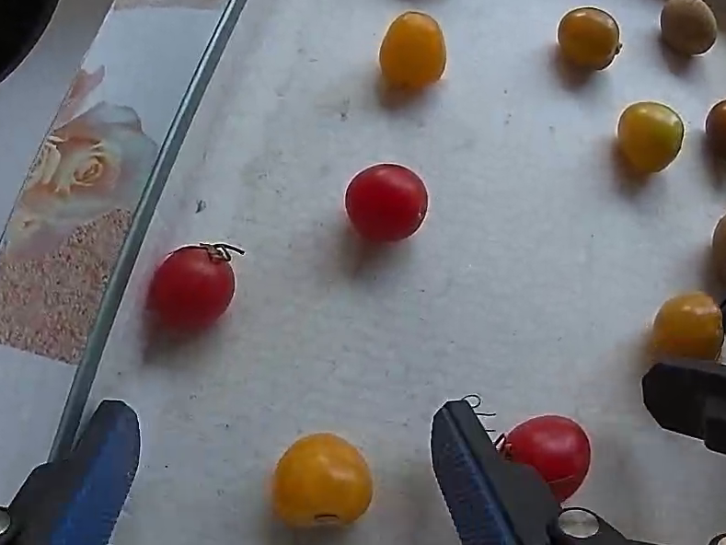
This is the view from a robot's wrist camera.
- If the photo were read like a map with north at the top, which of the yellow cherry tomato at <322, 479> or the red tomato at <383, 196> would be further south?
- the yellow cherry tomato
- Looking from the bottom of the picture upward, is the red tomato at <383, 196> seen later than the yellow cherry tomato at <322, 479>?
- yes
